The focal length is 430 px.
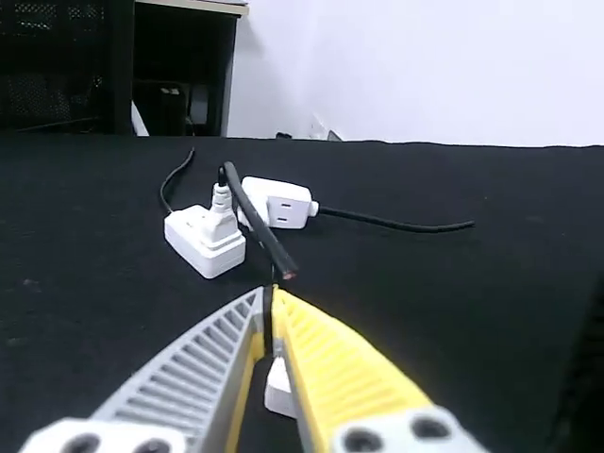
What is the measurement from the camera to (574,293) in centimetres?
30.6

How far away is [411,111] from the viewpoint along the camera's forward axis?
1.166 metres

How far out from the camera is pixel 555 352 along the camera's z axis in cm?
25.5

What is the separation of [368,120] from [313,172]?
106.6cm

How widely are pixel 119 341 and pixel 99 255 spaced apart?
0.217 ft

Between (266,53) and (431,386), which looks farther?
(266,53)

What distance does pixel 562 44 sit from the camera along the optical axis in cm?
73.6

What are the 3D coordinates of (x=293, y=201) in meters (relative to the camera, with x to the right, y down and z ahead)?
(0.002, -0.014, 0.295)

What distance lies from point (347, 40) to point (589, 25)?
3.003 ft

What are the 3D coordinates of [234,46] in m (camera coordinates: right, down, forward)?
(-0.248, -0.766, 1.871)

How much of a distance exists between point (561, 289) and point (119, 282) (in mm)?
296

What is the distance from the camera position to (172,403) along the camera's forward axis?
0.085 meters

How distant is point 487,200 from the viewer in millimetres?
400

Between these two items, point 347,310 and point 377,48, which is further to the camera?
point 377,48

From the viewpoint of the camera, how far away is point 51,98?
0.533m

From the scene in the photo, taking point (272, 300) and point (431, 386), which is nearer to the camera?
point (272, 300)

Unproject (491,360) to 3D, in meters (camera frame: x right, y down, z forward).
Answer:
(0.112, 0.078, 0.240)

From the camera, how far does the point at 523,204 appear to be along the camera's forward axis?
0.408 m

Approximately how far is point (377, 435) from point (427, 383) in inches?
6.42

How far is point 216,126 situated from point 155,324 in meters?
1.949

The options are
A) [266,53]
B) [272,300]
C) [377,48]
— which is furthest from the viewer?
[266,53]

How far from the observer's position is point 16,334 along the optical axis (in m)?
0.198

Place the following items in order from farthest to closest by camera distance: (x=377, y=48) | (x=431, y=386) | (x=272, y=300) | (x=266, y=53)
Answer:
(x=266, y=53) → (x=377, y=48) → (x=431, y=386) → (x=272, y=300)
